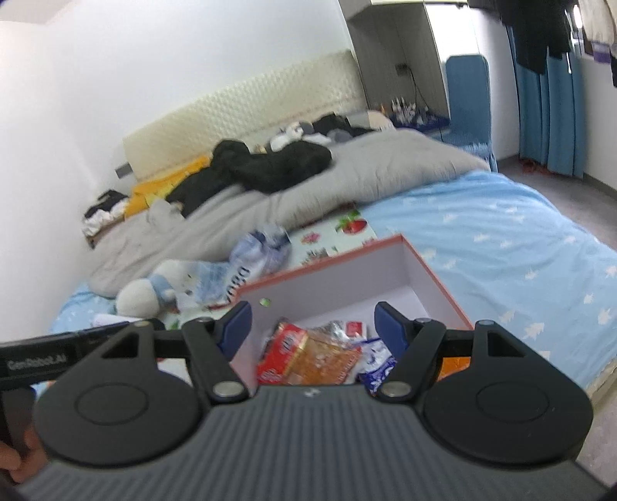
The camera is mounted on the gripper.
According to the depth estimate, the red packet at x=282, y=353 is 0.42m from the camera.
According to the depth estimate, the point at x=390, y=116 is 1.89m from the camera.
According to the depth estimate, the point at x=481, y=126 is 1.35m from the camera.
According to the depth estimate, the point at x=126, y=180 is 1.96m from the camera.
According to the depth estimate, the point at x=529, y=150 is 1.71m from the camera.
